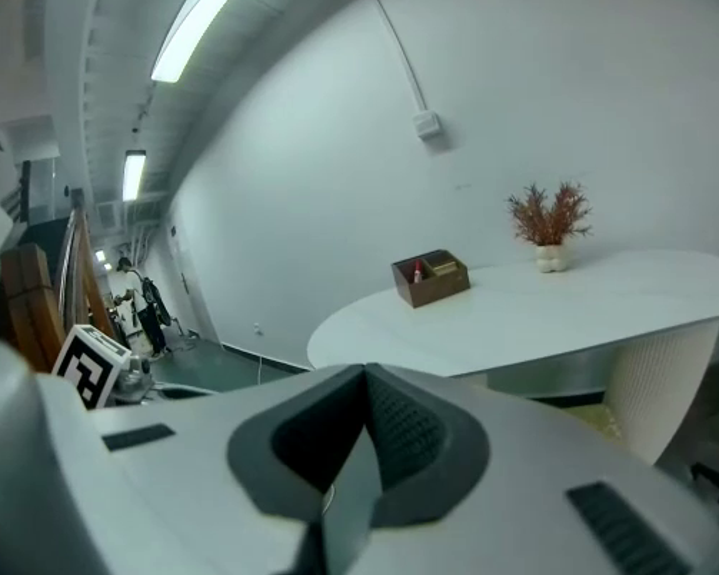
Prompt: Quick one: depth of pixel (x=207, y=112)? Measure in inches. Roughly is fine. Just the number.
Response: 56

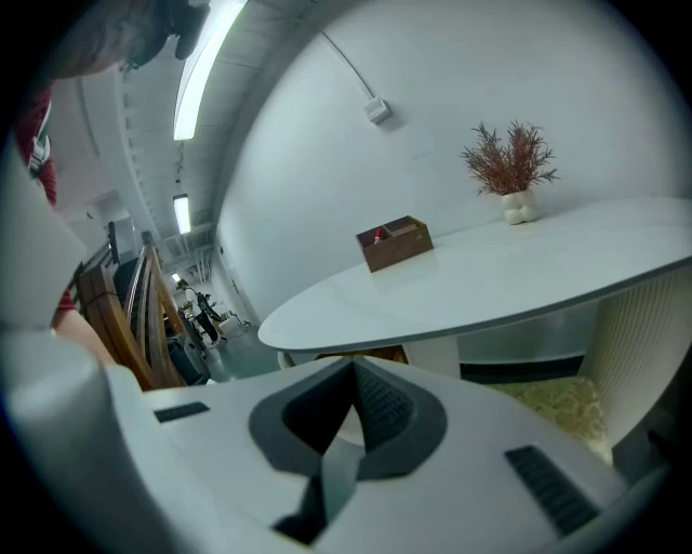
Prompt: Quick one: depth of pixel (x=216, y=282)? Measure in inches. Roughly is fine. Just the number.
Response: 192

